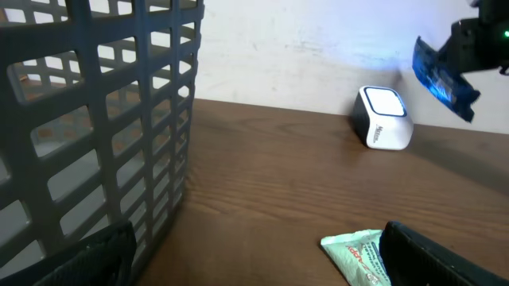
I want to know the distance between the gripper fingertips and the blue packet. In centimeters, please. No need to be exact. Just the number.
41
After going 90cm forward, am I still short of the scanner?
nope
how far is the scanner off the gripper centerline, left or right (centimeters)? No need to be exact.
right 23
